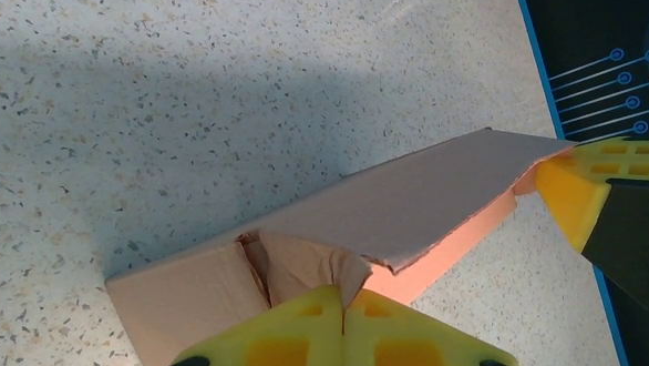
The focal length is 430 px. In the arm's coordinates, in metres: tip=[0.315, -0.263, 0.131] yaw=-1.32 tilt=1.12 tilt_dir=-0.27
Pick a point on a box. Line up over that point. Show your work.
Box: at (404, 210)
Where the gripper would land: (200, 321)
Offset right in the image ≈ 0.018 m
Offset up in the image ≈ 0.025 m
Image right, in the arm's axes = (cos(yaw), sin(yaw)) = (cos(-1.32), sin(-1.32)) = (0.248, -0.969)
Image up, in the arm's axes = (-sin(yaw), cos(yaw)) = (0.969, 0.248)
Move = offset right × image right + offset up × image up = 0.018 × (0.248, -0.969) + 0.025 × (0.969, 0.248) = (0.029, -0.011) m
New position = tip + move = (0.315, -0.263) + (0.029, -0.011) = (0.344, -0.274) m
Distance to move = √(0.029² + (-0.011)²) = 0.031 m
Lined up before the move (within 0.02 m)? 0.031 ≥ 0.02, so no
